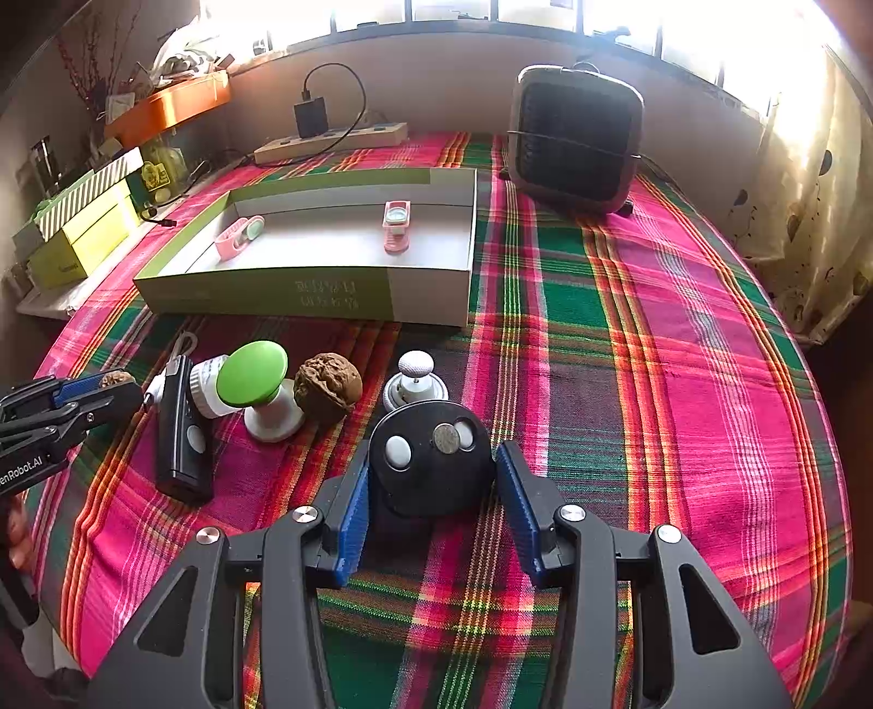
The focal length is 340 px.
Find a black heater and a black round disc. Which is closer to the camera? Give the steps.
Black heater: at (573, 142), depth ≈ 21.8 cm
Black round disc: at (430, 464), depth ≈ 10.9 cm
Compare the depths: 10.9 < 21.8
Answer: black round disc
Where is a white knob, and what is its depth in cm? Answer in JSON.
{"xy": [416, 376], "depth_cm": 12.1}
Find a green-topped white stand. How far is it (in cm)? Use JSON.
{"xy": [253, 378], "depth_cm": 11.9}
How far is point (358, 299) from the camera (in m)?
0.163
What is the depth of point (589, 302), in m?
0.185
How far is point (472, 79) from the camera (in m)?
0.401
